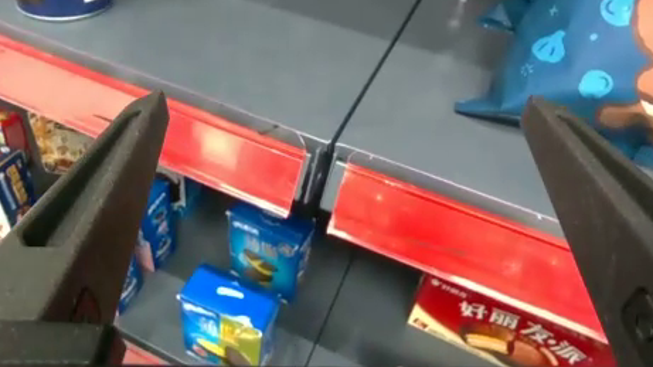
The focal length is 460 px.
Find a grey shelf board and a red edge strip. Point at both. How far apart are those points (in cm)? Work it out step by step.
Grey shelf board: pixel (368, 340), depth ≈ 60.1 cm
Red edge strip: pixel (435, 234), depth ≈ 24.2 cm
Difference across the image ≈ 22.7 cm
Depth difference = 60.1 - 24.2 = 35.9 cm
Straight-line distance = √(difference across the image² + depth difference²) = √(22.7² + 35.9²) = 42.5 cm
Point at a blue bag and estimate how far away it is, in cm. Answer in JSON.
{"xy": [639, 47], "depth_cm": 24.2}
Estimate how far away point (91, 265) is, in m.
0.078
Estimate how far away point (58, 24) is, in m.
0.317
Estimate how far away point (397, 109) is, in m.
0.288
